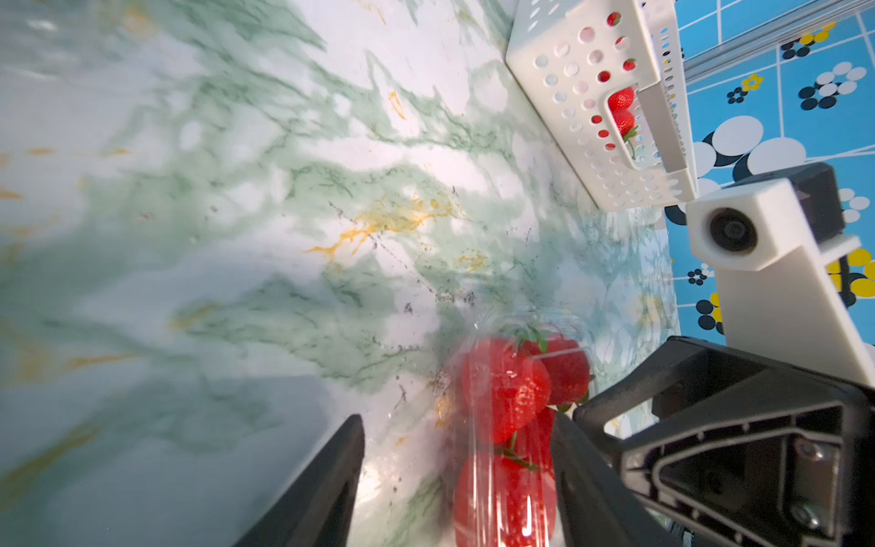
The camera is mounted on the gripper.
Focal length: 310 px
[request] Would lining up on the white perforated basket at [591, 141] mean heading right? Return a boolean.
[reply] True
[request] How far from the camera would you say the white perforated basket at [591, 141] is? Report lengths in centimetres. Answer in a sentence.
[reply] From where the picture was taken, the white perforated basket at [591, 141] is about 25.2 centimetres away.
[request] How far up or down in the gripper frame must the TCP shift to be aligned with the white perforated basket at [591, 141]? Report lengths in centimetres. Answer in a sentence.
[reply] To bring the jaws onto the white perforated basket at [591, 141] vertically in the wrist view, the gripper should travel 5.3 centimetres up.
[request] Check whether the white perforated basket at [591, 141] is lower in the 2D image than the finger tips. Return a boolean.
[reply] False.
